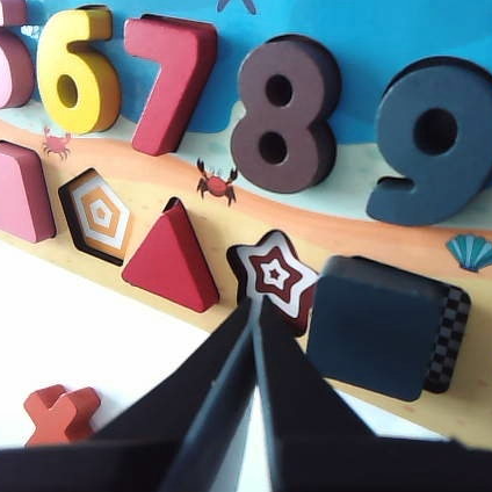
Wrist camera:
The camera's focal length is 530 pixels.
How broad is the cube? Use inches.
1.7 inches.
